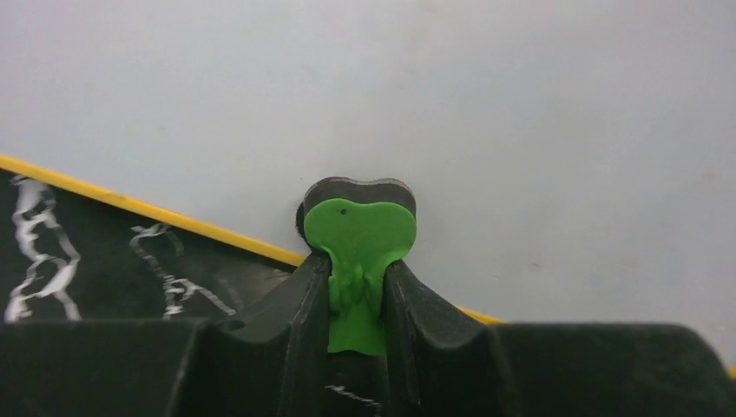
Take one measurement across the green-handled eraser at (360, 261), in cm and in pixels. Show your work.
Real span ≈ 5.9 cm
Opposite edges: (360, 182), (360, 351)
Span in the image = 351 - 182 = 169 px
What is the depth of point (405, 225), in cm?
11.7
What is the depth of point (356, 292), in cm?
12.4
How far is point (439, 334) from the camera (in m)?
0.069
